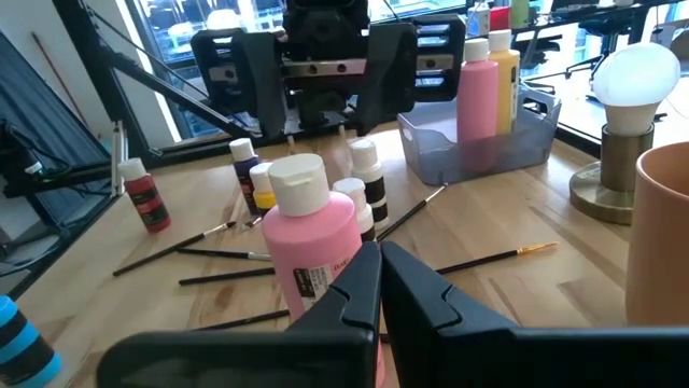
Seen from the wrist camera, if the gripper carried a box over to the yellow bottle at (503, 55), which way would the gripper move, right or left?
Answer:
right
As the wrist camera sees it, which direction, right or left, brings the gripper toward contact with the yellow bottle at (503, 55)?
Answer:
right
If pixel rows were numbered from the bottom of the photo upward, which of the pink bottle at (312, 236) or the yellow bottle at (503, 55) would sit on a lower-numbered row?
Answer:
the pink bottle
